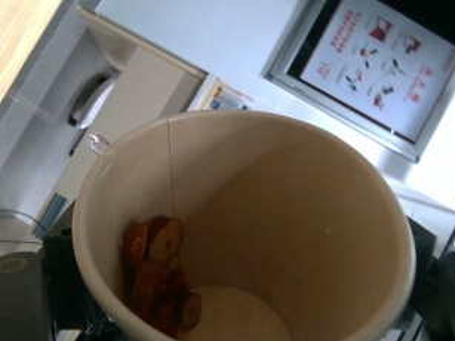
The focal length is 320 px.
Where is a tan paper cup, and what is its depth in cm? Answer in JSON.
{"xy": [297, 252], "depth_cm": 11.2}
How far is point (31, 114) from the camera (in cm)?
154.1
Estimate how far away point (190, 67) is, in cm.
144.7
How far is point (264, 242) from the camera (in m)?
0.128
